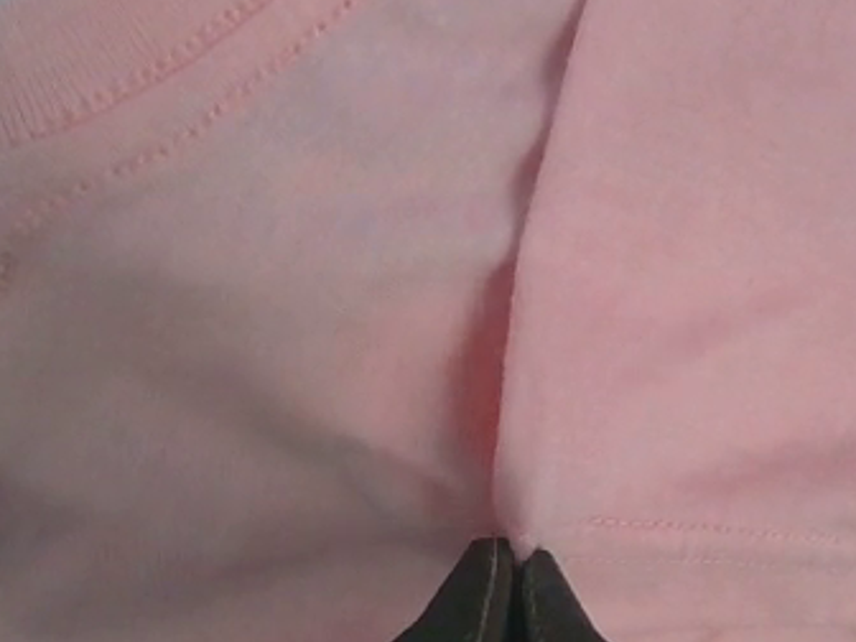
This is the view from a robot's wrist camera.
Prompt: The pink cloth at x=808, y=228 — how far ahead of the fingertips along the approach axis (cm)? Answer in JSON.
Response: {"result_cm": 4.6}

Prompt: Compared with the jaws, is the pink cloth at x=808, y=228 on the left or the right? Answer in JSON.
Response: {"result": "right"}

